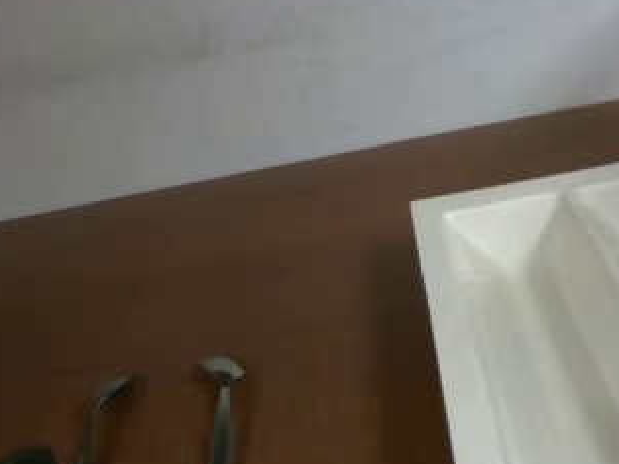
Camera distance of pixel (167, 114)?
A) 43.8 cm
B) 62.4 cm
B
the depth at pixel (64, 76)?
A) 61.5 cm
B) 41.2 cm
A
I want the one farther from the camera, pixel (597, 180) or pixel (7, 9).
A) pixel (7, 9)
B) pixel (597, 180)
A
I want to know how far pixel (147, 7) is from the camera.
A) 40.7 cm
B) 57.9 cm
B
